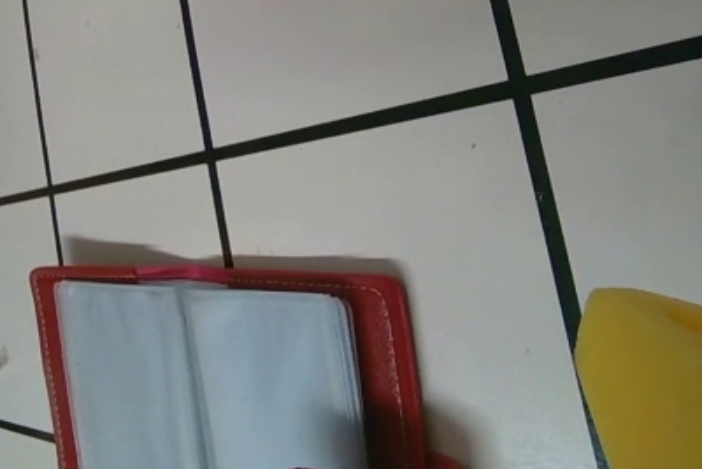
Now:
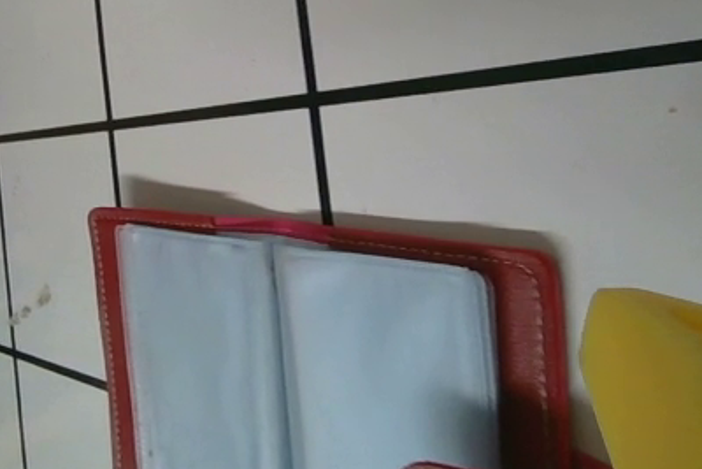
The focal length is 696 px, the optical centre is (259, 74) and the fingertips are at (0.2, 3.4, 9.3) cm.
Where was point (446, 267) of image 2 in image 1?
[314, 296]
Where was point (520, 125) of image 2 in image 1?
[366, 167]
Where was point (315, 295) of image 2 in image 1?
[216, 332]
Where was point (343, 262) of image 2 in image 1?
[235, 299]
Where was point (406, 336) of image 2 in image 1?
[288, 361]
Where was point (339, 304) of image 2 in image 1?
[236, 338]
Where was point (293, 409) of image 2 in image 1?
[207, 440]
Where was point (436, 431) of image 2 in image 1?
[317, 444]
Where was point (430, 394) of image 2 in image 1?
[310, 411]
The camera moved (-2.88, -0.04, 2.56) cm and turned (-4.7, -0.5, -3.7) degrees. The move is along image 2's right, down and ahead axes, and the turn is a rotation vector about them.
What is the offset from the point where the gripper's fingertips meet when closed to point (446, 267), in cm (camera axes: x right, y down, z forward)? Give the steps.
Match in image 1: (314, 296)
Lens distortion: small
Without the rotation = (314, 296) rotated by (4.7, 0.5, 3.7) degrees = (306, 238)
Parallax in x = 306 − 446 = -140 px
Pixels from centre = 306 − 259 = 47 px
Depth = (focal length × move right − pixels from centre × move ahead) ÷ parallax = (696 × (-2.88) − 47 × 2.56) ÷ (-140) = (-2004.48 − 120.32) ÷ (-140) = -2124.8 ÷ (-140) = 15.2 cm
Right of the camera = (x − centre x) × depth ÷ focal length = (446 − 259) × 15.2 ÷ 696 = 4.1 cm
Down from the camera = (y − centre y) × depth ÷ focal length = (267 − 74) × 15.2 ÷ 696 = 4.2 cm
Offset = (right, down, depth) − fingertips = (4.1, 4.2, 15.2) − (0.2, 3.4, 9.3) = (3.9, 0.8, 5.9) cm
Between the fingers? no
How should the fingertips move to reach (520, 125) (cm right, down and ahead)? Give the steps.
Match in image 1: (366, 167)
Lens distortion: small
Without the rotation = (366, 167) rotated by (4.7, 0.5, 3.7) degrees = (367, 116)
Parallax in x = 367 − 520 = -153 px
Pixels from centre = 367 − 259 = 108 px
Depth = (focal length × move right − pixels from centre × move ahead) ÷ parallax = (696 × (-2.88) − 108 × 2.56) ÷ (-153) = (-2004.48 − 276.48) ÷ (-153) = -2280.96 ÷ (-153) = 14.9 cm
Right of the camera = (x − centre x) × depth ÷ focal length = (520 − 259) × 14.9 ÷ 696 = 5.6 cm
Down from the camera = (y − centre y) × depth ÷ focal length = (125 − 74) × 14.9 ÷ 696 = 1.1 cm
Offset = (right, down, depth) − fingertips = (5.6, 1.1, 14.9) − (0.2, 3.4, 9.3) = (5.4, -2.3, 5.6) cm
Between the fingers? no
